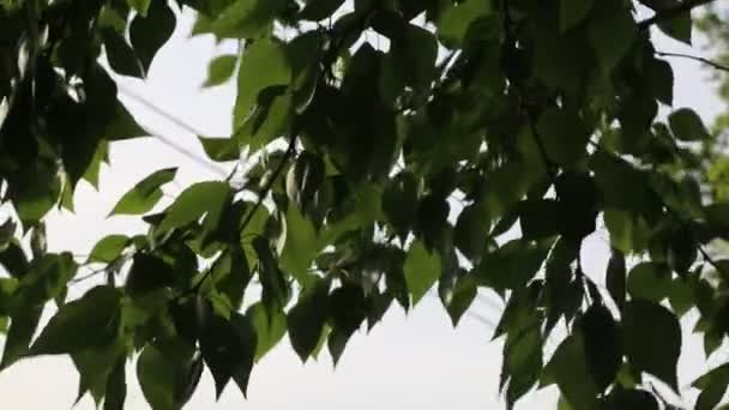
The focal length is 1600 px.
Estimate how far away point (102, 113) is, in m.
1.226
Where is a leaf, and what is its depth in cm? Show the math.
Position in the image: (649, 331)
Edges: (637, 299), (675, 390)
Size in pixels = √((675 - 637)² + (390 - 299)²) = 99 px
Actual size ≈ 7.5 cm
Depth = focal length × actual size / size in pixels = 1600 × 7.5 / 99 = 121.2 cm
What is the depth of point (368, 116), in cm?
126.0
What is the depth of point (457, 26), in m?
1.485
